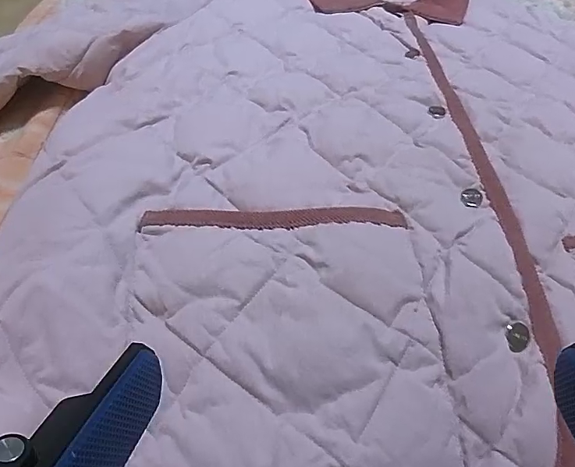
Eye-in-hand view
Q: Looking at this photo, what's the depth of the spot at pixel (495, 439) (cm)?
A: Maybe 19.1 cm.
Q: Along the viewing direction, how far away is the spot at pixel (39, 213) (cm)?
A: Around 24.4 cm.
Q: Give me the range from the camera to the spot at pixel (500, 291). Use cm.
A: I'd estimate 23.4 cm.
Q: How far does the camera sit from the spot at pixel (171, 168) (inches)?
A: About 11.2 in from the camera.
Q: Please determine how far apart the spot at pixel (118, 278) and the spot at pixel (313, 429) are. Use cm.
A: ~11.8 cm
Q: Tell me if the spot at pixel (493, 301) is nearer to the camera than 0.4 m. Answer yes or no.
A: Yes
